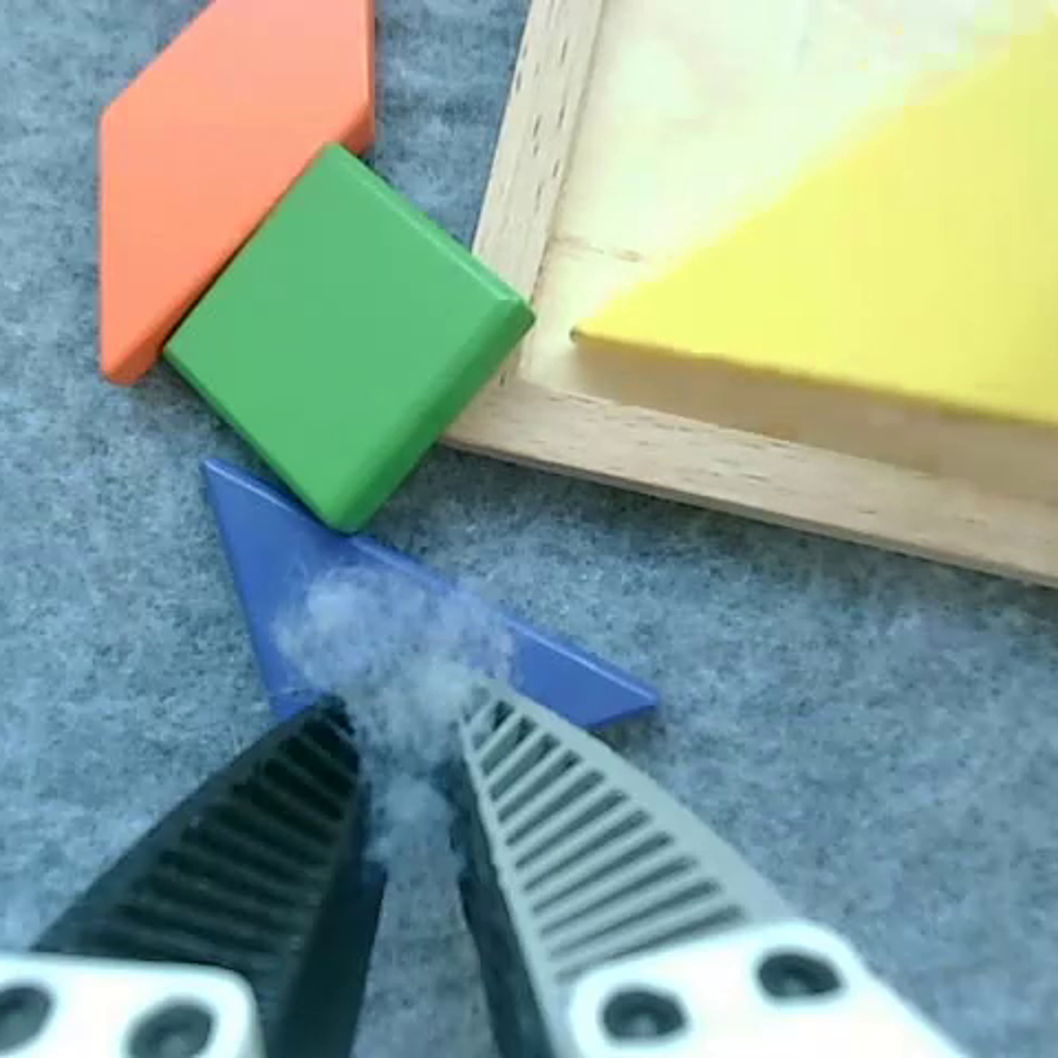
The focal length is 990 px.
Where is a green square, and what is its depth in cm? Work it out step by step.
Pixel: (351, 329)
Endpoints: (252, 446), (435, 228)
Apparent size = sqrt((435 - 252)^2 + (446 - 228)^2) = 285 px
Real size: about 3.4 cm
Distance = focal length * real size / apparent size = 990 * 3.4 / 285 = 11.8 cm
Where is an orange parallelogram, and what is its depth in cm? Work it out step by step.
Pixel: (263, 82)
Endpoints: (133, 83), (266, 215)
Apparent size = sqrt((266 - 133)^2 + (215 - 83)^2) = 187 px
Real size: about 2.5 cm
Distance = focal length * real size / apparent size = 990 * 2.5 / 187 = 13.2 cm
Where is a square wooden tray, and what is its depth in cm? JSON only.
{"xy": [635, 126], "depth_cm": 13.2}
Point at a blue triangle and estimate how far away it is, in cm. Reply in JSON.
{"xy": [276, 541], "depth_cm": 12.4}
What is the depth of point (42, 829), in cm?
13.0
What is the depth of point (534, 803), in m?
0.096
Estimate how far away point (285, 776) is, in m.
0.104
